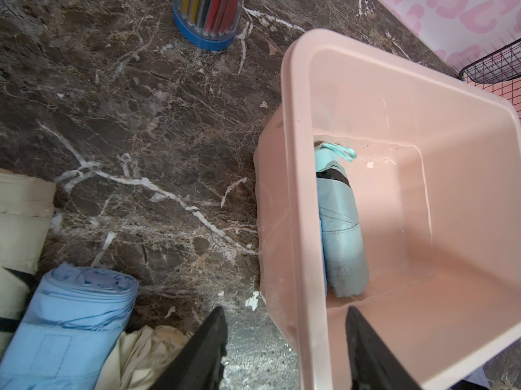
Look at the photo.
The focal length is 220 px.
**Question:** How far is the blue umbrella from the end effector fingertips?
**Answer:** 0.151 m

